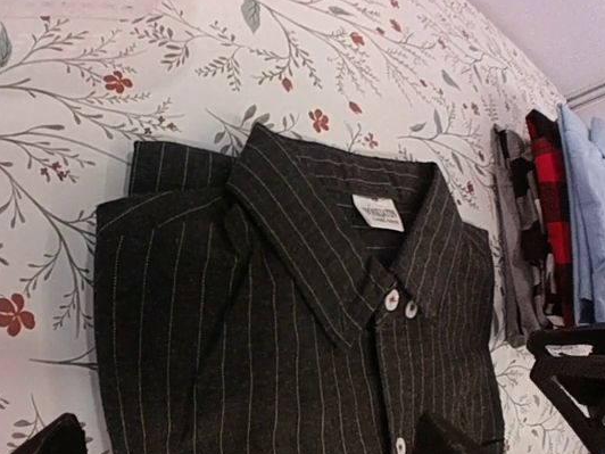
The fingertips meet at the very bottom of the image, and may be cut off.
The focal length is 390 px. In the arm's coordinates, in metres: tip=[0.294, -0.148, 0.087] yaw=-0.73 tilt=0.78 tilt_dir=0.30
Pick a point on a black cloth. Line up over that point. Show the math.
Black cloth: at (266, 388)
Where the gripper would land: (182, 400)
Offset right in the picture ≈ 0.034 m
Offset up in the picture ≈ 0.004 m
Picture right, in the arm's axes = (cos(yaw), sin(yaw)) = (cos(-0.73), sin(-0.73)) = (0.745, -0.667)
Picture up, in the arm's axes = (-sin(yaw), cos(yaw)) = (0.667, 0.745)
Move = offset right * picture right + offset up * picture up = 0.034 * (0.745, -0.667) + 0.004 * (0.667, 0.745) = (0.028, -0.020) m
Goal = tip + move = (0.294, -0.148) + (0.028, -0.020) = (0.322, -0.168) m
Length of the move = sqrt(0.028^2 + (-0.020)^2) = 0.034 m
Lined up before the move (within 0.02 m)? 0.034 >= 0.02, so no
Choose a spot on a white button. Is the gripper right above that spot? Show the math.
White button: at (392, 299)
Where the gripper would land: (182, 400)
Offset right in the picture ≈ 0.111 m
Offset up in the picture ≈ 0.041 m
Picture right, in the arm's axes = (cos(yaw), sin(yaw)) = (cos(-0.73), sin(-0.73)) = (0.745, -0.667)
Picture up, in the arm's axes = (-sin(yaw), cos(yaw)) = (0.667, 0.745)
Move = offset right * picture right + offset up * picture up = 0.111 * (0.745, -0.667) + 0.041 * (0.667, 0.745) = (0.110, -0.043) m
Goal = tip + move = (0.294, -0.148) + (0.110, -0.043) = (0.404, -0.191) m
Length of the move = sqrt(0.110^2 + (-0.043)^2) = 0.118 m
Lined up (within 0.02 m)? 0.118 >= 0.02, so no
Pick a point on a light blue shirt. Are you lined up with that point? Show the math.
Light blue shirt: at (579, 157)
Where the gripper would land: (182, 400)
Offset right in the picture ≈ 0.328 m
Offset up in the picture ≈ 0.158 m
Picture right, in the arm's axes = (cos(yaw), sin(yaw)) = (cos(-0.73), sin(-0.73)) = (0.745, -0.667)
Picture up, in the arm's axes = (-sin(yaw), cos(yaw)) = (0.667, 0.745)
Move = offset right * picture right + offset up * picture up = 0.328 * (0.745, -0.667) + 0.158 * (0.667, 0.745) = (0.350, -0.101) m
Goal = tip + move = (0.294, -0.148) + (0.350, -0.101) = (0.644, -0.249) m
Length of the move = sqrt(0.350^2 + (-0.101)^2) = 0.364 m
Lined up (within 0.02 m)? 0.364 >= 0.02, so no
